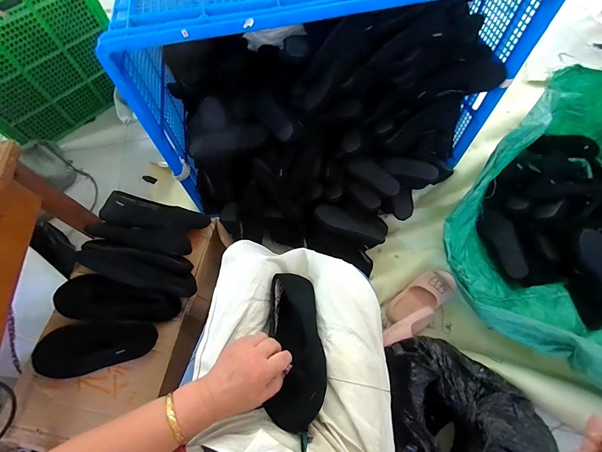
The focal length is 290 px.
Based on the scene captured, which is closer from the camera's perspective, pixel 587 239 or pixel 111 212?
pixel 111 212

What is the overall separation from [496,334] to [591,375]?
30.7 centimetres

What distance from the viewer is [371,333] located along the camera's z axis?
510 millimetres

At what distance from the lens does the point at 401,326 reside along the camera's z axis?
82.2cm

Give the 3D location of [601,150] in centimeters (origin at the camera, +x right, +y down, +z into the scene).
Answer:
(115.0, -28.8, 111.0)

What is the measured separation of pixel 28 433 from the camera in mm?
587

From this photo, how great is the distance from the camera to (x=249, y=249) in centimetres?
58.1

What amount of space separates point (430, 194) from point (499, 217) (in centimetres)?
23.9

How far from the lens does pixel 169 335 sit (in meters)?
0.661

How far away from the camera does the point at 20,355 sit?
0.841 m

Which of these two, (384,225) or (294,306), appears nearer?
(294,306)

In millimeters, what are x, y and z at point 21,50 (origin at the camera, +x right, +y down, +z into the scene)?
(-1004, -631, 1042)

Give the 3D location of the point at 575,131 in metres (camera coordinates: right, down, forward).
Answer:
(1.071, -0.371, 1.131)

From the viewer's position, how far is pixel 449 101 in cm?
87.7

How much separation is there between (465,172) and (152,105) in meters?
1.105

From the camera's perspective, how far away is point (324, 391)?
44.0 centimetres

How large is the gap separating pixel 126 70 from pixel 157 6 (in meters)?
0.150

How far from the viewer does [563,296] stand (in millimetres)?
851

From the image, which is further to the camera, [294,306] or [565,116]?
[565,116]

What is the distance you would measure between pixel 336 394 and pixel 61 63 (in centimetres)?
153.2

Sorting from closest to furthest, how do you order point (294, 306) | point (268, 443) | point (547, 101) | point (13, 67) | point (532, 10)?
1. point (268, 443)
2. point (294, 306)
3. point (532, 10)
4. point (547, 101)
5. point (13, 67)

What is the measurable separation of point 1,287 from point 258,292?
0.444 m

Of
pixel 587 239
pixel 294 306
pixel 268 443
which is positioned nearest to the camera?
pixel 268 443
